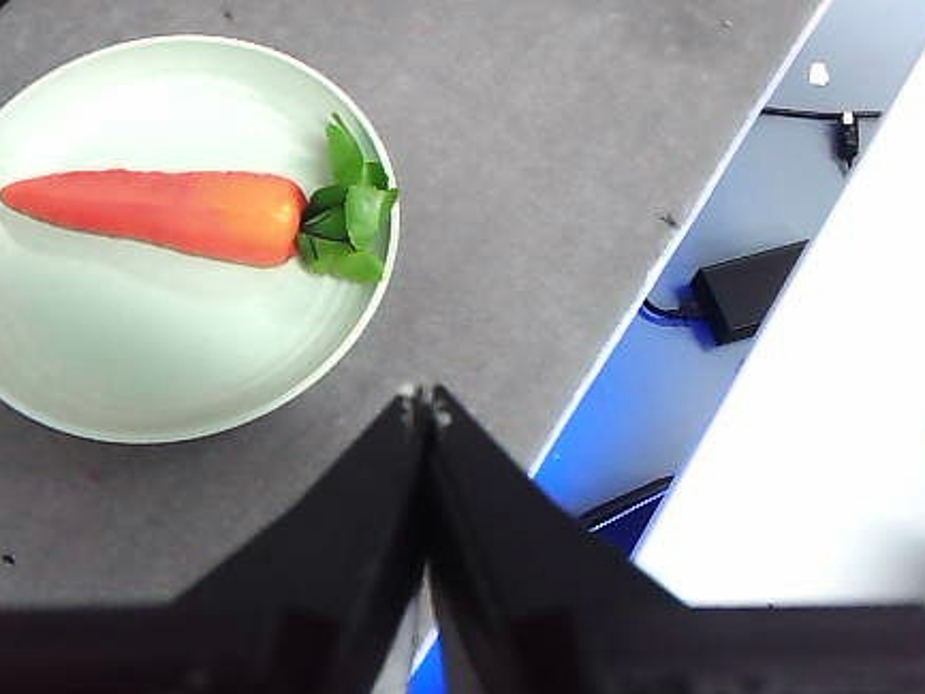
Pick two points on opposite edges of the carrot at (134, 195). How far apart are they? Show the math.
Actual size ≈ 12.3 cm
Edges: (38, 177), (298, 227)
Size in pixels = √((298 - 38)² + (227 - 177)²) = 265 px
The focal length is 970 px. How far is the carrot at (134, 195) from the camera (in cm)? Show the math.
Distance from the camera = focal length × actual size / size in pixels = 970 × 12.3 / 265 = 45.0 cm
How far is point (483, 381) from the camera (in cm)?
42.5
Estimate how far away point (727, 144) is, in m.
0.483
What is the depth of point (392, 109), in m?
0.488
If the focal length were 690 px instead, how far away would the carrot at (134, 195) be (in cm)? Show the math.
Distance from the camera = focal length × actual size / size in pixels = 690 × 12.3 / 265 = 32.0 cm
